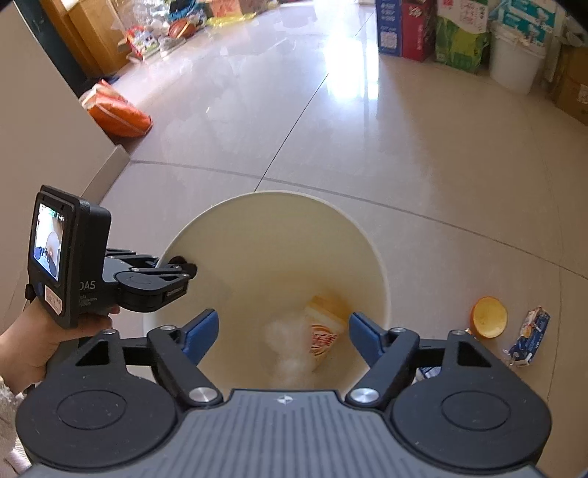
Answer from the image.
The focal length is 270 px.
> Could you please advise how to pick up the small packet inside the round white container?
Lower the open gripper into the container, close it gently around the packet, and lift it straight up so it clears the rim.
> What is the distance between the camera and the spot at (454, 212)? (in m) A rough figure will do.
Roughly 0.53 m from the viewpoint.
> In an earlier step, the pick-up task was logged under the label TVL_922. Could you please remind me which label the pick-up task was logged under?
The pick-up task was logged under the label TVL_922.
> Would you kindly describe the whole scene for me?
The view looks down past a two-fingered gripper at a pale tiled floor with a large round container in the middle. Various colourful packages and boxes sit around the edges of the floor. A hand is visible at the left, beside a black device with a small screen.
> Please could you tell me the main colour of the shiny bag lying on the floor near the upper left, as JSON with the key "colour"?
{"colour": "orange"}
